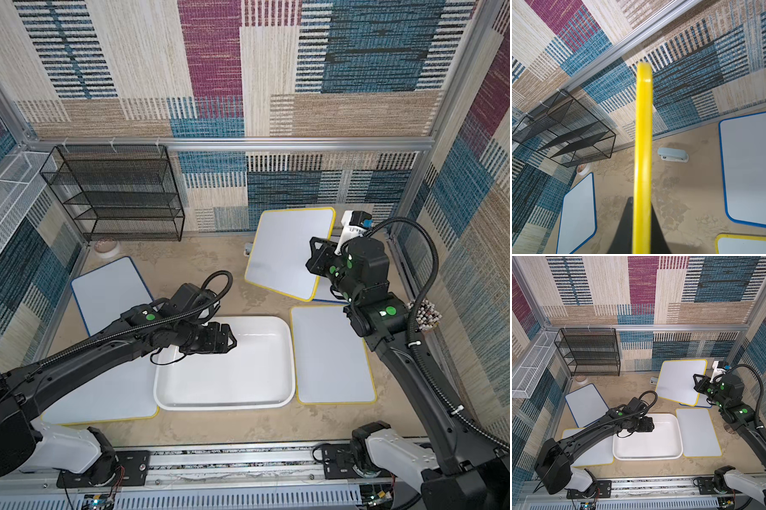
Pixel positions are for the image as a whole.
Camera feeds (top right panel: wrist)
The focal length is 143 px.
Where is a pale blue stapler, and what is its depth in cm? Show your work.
Pixel: (672, 154)
Edge pixels: (657, 153), (688, 156)
Apparent size = sqrt((688 - 657)^2 + (156 - 153)^2) = 31 px
Real size ≈ 10.7 cm
Distance = focal length * real size / apparent size = 143 * 10.7 / 31 = 49.4 cm
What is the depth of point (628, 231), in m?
0.064
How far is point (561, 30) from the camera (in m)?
0.425
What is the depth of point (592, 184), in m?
0.718
